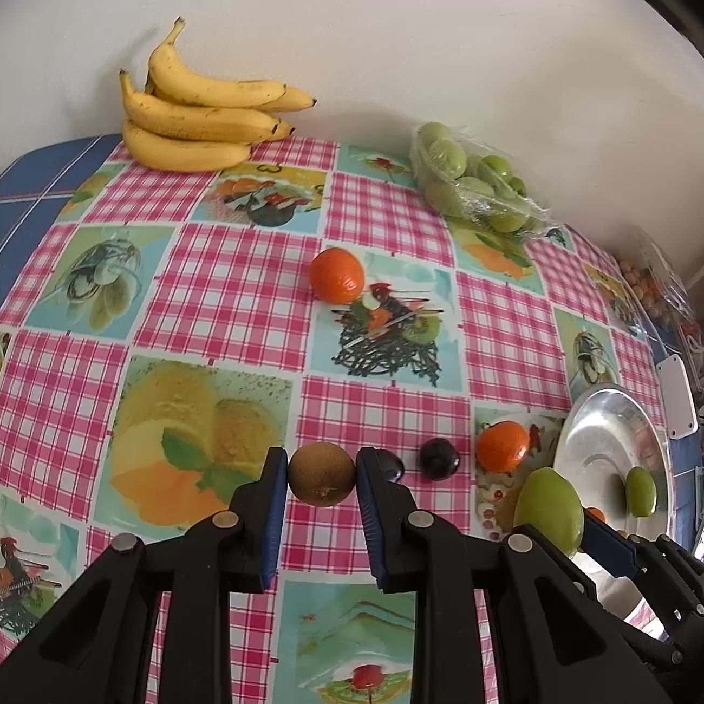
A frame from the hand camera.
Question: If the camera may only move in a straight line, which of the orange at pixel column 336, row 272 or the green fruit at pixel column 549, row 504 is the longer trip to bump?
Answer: the orange

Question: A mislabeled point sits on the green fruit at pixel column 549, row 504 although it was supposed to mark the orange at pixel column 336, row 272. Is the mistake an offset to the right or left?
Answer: right

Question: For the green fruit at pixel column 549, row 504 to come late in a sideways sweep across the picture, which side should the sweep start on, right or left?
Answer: left

